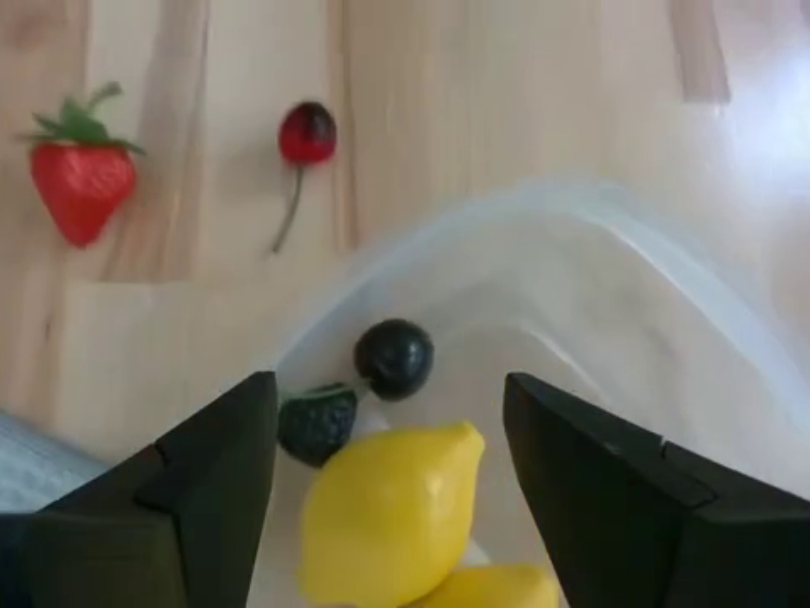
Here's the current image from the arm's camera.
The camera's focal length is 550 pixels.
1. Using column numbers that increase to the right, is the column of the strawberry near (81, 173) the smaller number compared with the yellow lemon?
yes
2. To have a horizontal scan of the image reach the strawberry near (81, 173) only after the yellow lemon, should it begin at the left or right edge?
right
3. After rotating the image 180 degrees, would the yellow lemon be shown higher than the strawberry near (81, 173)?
yes
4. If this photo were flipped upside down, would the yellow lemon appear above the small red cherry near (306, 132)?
yes
